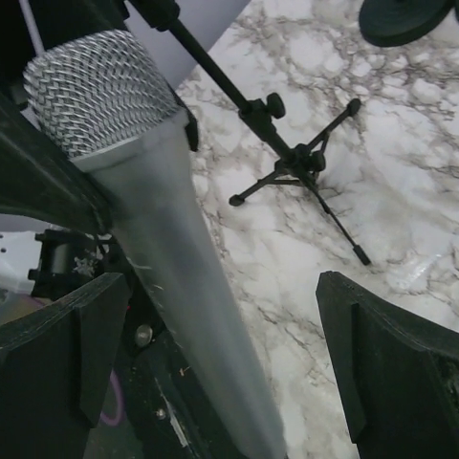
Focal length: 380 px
If the hand sits mid-frame, which side of it, left or right, has more room to spare because of the slim tripod stand located at (301, 162)?
=> left
If the microphone located at (101, 99) gets towed away from the middle of the image, which side goes first, right or left?
=> left
